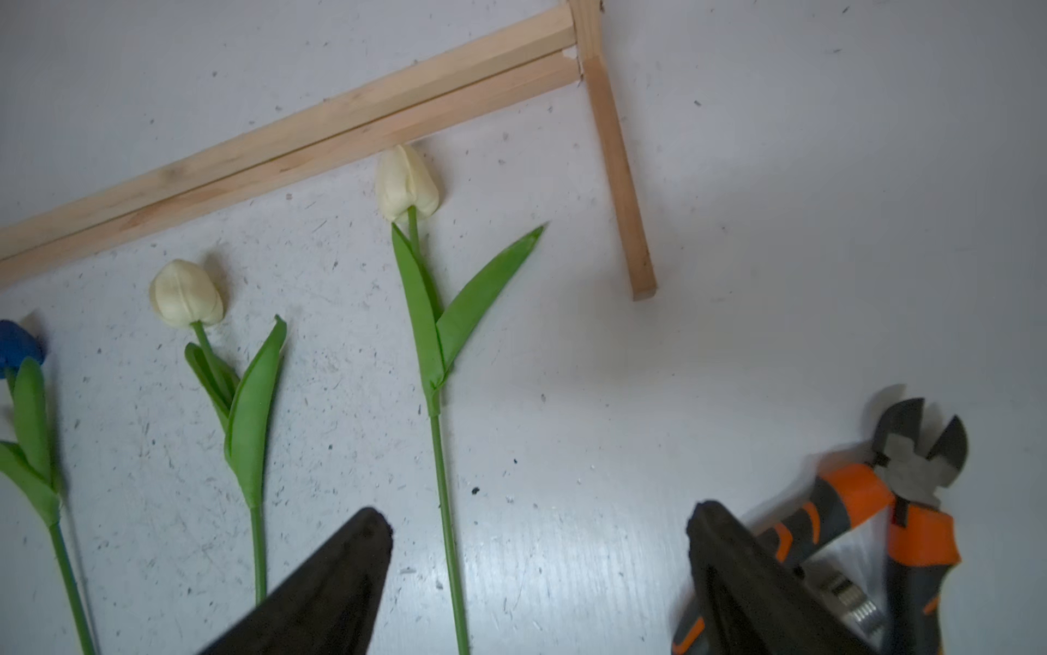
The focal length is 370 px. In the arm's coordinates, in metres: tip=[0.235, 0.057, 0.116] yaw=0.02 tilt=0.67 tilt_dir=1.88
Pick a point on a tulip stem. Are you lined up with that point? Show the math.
Tulip stem: pixel (256, 510)
Going straight down, the gripper lands at: (578, 455)
Error right in the picture ≈ -0.213 m
Error up in the picture ≈ -0.042 m
Picture right, in the arm's axes = (cos(yaw), sin(yaw)) = (cos(0.02), sin(0.02)) = (1.000, 0.020)
Picture up, in the arm's axes = (-sin(yaw), cos(yaw)) = (-0.020, 1.000)
Move = error right · picture right + error up · picture up = -0.213 · (1.000, 0.020) + (-0.042) · (-0.020, 1.000) = (-0.212, -0.046) m
New position = tip + move = (0.235, 0.057) + (-0.212, -0.046) = (0.023, 0.011) m
Length of the move = √((-0.212)² + (-0.046)²) = 0.217 m
Lined up (within 0.02 m)? 0.217 ≥ 0.02, so no
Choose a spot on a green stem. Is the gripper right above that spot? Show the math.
Green stem: pixel (434, 419)
Going straight down, the gripper lands at: (578, 455)
Error right in the picture ≈ -0.084 m
Error up in the picture ≈ 0.017 m
Picture right, in the arm's axes = (cos(yaw), sin(yaw)) = (cos(0.02), sin(0.02)) = (1.000, 0.020)
Picture up, in the arm's axes = (-sin(yaw), cos(yaw)) = (-0.020, 1.000)
Move = error right · picture right + error up · picture up = -0.084 · (1.000, 0.020) + 0.017 · (-0.020, 1.000) = (-0.084, 0.015) m
New position = tip + move = (0.235, 0.057) + (-0.084, 0.015) = (0.151, 0.072) m
Length of the move = √((-0.084)² + 0.015²) = 0.085 m
Lined up (within 0.02 m)? 0.085 ≥ 0.02, so no
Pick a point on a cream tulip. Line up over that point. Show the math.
Cream tulip: pixel (405, 187)
Going straight down, the gripper lands at: (578, 455)
Error right in the picture ≈ -0.098 m
Error up in the picture ≈ 0.145 m
Picture right, in the arm's axes = (cos(yaw), sin(yaw)) = (cos(0.02), sin(0.02)) = (1.000, 0.020)
Picture up, in the arm's axes = (-sin(yaw), cos(yaw)) = (-0.020, 1.000)
Move = error right · picture right + error up · picture up = -0.098 · (1.000, 0.020) + 0.145 · (-0.020, 1.000) = (-0.101, 0.143) m
New position = tip + move = (0.235, 0.057) + (-0.101, 0.143) = (0.134, 0.200) m
Length of the move = √((-0.101)² + 0.143²) = 0.175 m
Lined up before moving (within 0.02 m)? 0.175 ≥ 0.02, so no
